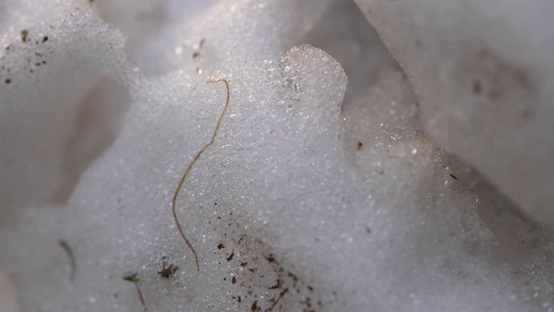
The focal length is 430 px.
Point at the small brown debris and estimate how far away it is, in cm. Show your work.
Position in the image: (69, 258)
Edge pixels: (64, 240), (74, 280)
Size in the image = sqrt((74 - 64)^2 + (280 - 240)^2) = 41 px
Physical size ≈ 1.1 cm
Distance = focal length * physical size / size in the image = 430 * 1.1 / 41 = 11.5 cm
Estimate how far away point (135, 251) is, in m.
0.108
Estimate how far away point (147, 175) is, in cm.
10.8
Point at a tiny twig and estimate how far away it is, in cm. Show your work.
Position in the image: (190, 167)
Edge pixels: (197, 268), (222, 79)
Size in the image = sqrt((222 - 197)^2 + (268 - 79)^2) = 191 px
Physical size ≈ 4.4 cm
Distance = focal length * physical size / size in the image = 430 * 4.4 / 191 = 9.9 cm
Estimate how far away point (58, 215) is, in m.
0.116
